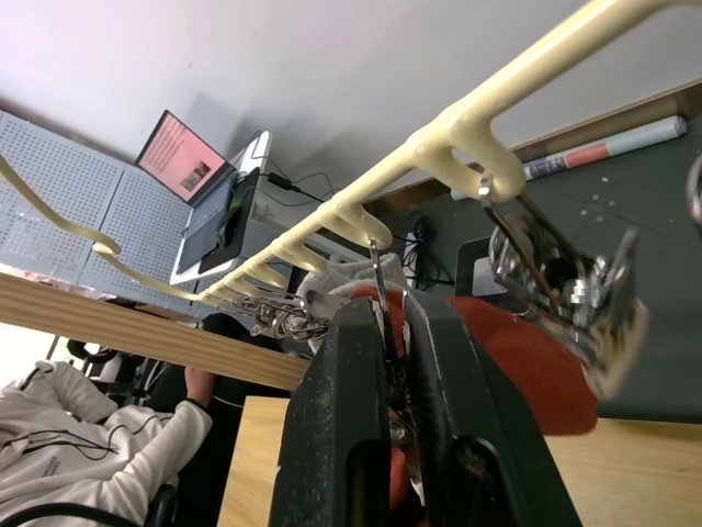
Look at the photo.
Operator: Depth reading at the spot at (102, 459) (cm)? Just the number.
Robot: 99.0
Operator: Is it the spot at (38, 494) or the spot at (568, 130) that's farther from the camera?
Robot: spot at (568, 130)
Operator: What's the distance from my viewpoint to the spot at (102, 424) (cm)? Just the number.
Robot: 115.8
